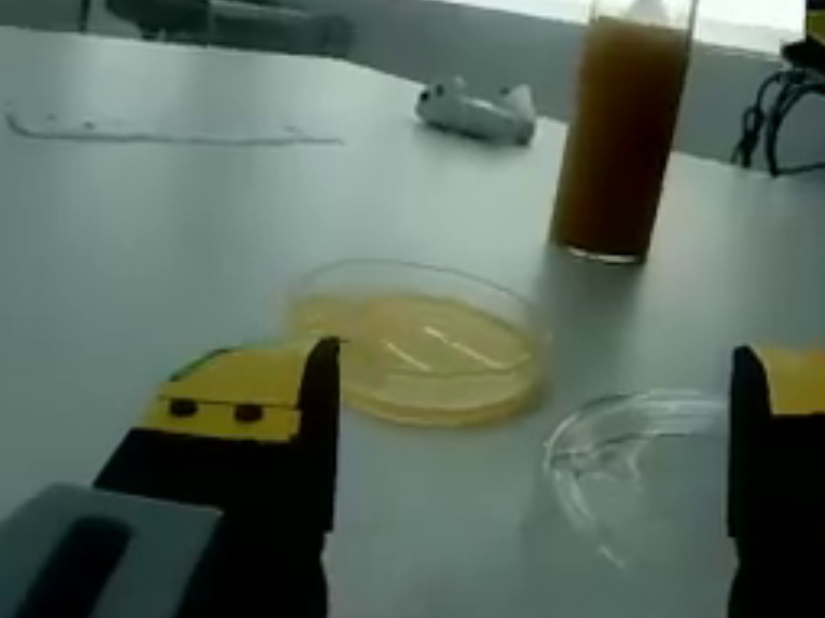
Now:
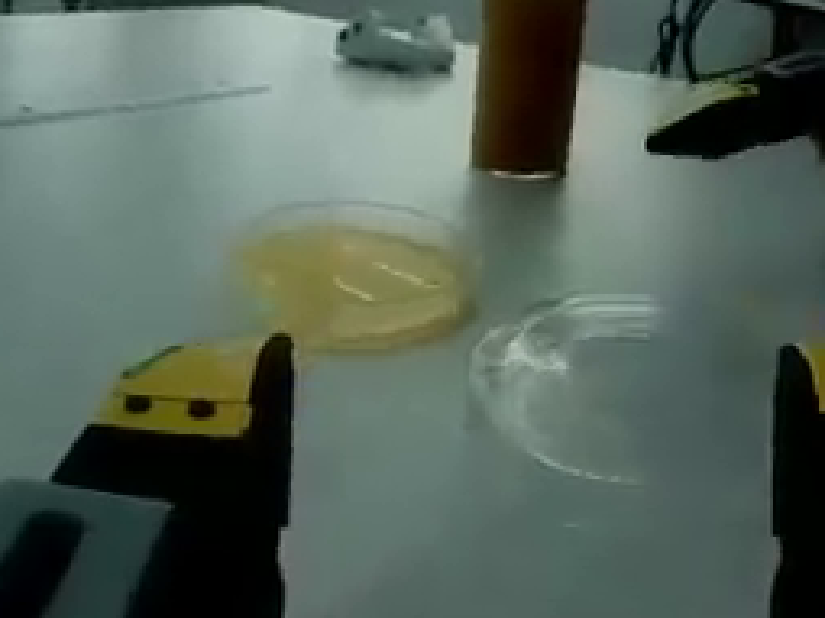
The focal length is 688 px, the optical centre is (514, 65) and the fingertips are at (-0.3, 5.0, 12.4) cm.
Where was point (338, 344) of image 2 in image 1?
[396, 415]
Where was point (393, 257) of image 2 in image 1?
[459, 327]
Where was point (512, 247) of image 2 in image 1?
[588, 334]
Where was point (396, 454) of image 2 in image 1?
[451, 539]
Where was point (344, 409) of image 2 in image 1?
[400, 480]
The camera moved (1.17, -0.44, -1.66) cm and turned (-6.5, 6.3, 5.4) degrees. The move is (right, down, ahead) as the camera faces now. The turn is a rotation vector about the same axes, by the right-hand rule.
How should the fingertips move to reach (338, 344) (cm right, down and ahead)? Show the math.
Same point in image 1: (396, 415)
Lens distortion: too large to triangulate
Depth by eye ~ 22.8 cm
Right of the camera ~ -6.4 cm
Down from the camera ~ 10.1 cm
Offset = (right, down, depth) - fingertips = (-6.4, 10.1, 22.8) - (-0.3, 5.0, 12.4) = (-6.1, 5.1, 10.4) cm
Between the fingers? no
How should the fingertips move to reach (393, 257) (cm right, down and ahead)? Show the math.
Same point in image 1: (459, 327)
Lens distortion: too large to triangulate
Depth by eye ~ 29.5 cm
Right of the camera ~ -5.4 cm
Down from the camera ~ 8.6 cm
Offset = (right, down, depth) - fingertips = (-5.4, 8.6, 29.5) - (-0.3, 5.0, 12.4) = (-5.1, 3.6, 17.1) cm
Between the fingers? no
